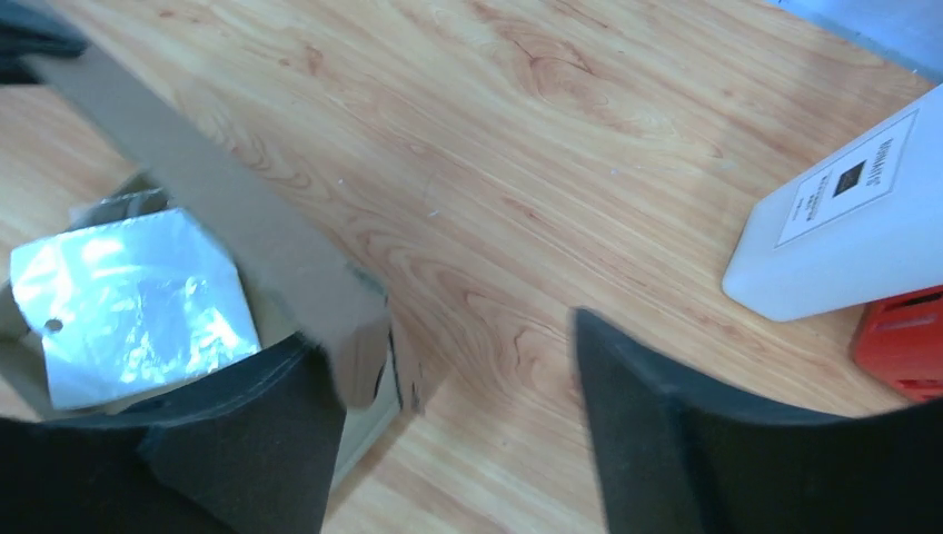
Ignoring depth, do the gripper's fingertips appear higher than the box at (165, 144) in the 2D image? No.
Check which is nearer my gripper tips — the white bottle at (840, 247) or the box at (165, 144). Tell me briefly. The box is nearest.
